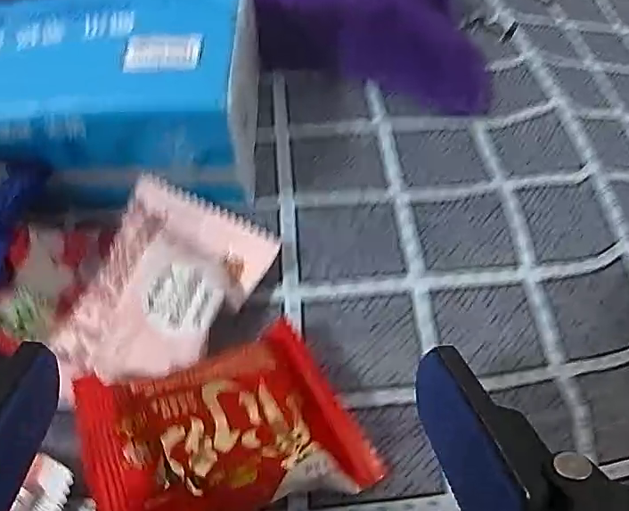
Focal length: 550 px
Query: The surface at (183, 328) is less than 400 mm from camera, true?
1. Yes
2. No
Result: 1
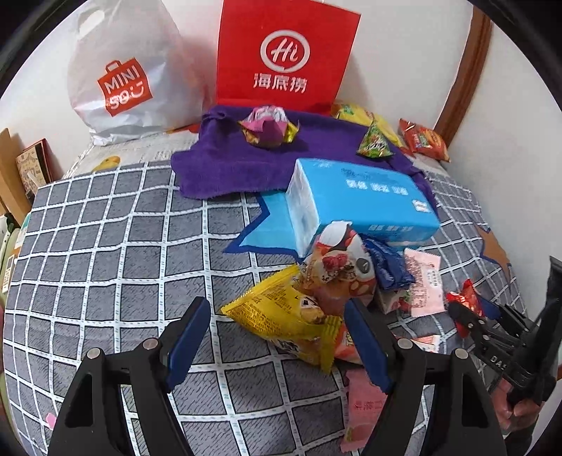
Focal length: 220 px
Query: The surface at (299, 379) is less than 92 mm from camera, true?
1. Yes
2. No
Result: 2
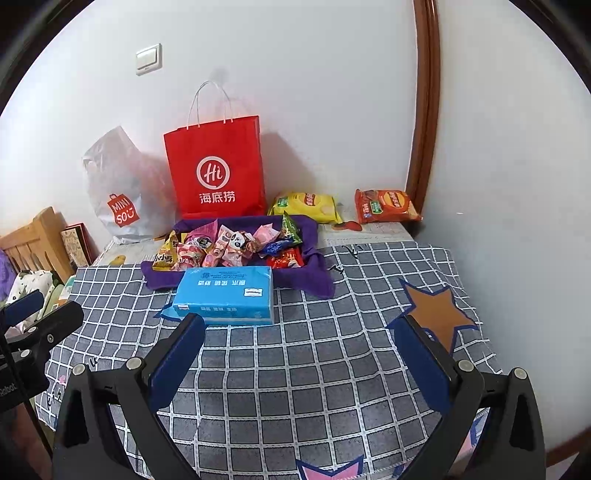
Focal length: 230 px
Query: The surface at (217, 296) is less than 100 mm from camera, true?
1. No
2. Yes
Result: 1
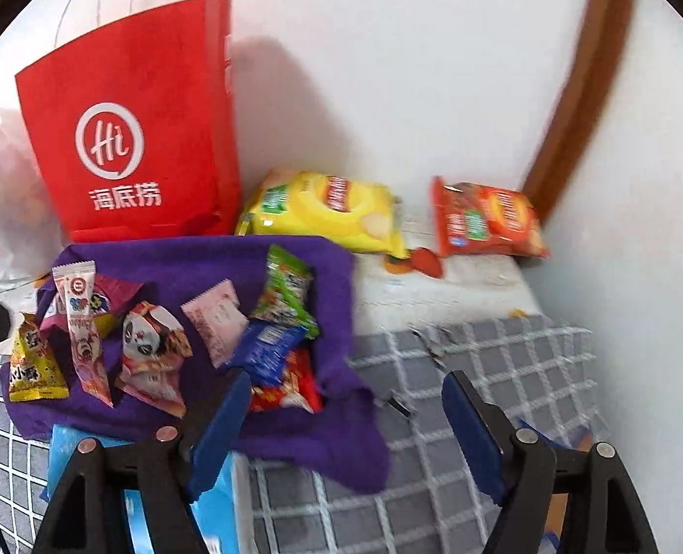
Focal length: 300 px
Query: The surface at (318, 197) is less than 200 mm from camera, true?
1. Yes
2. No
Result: 2
